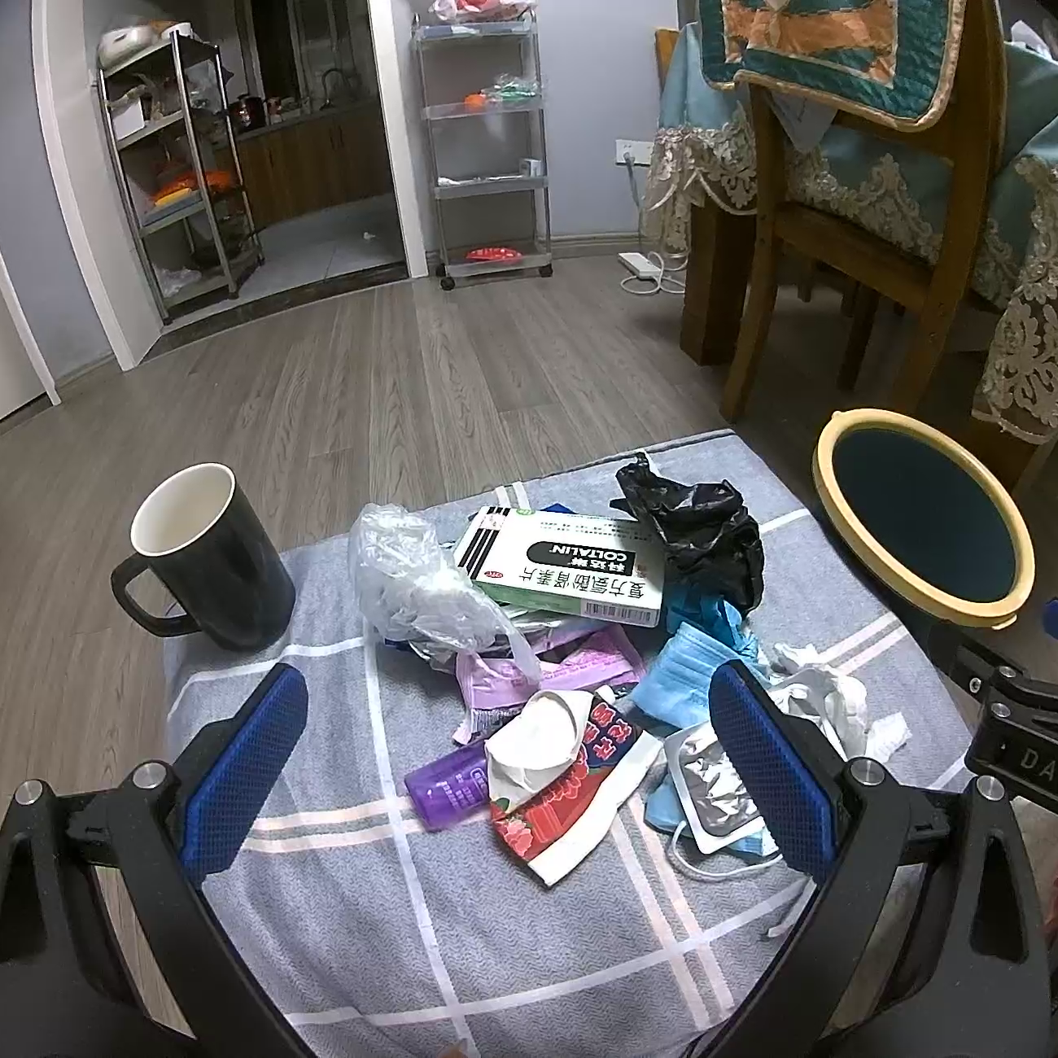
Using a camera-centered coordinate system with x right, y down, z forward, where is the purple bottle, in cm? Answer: (-3.1, 12.9, 23.2)
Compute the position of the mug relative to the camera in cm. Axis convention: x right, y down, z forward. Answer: (-17.5, 1.5, 25.7)
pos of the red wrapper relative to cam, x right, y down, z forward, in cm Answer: (3.2, 13.1, 22.5)
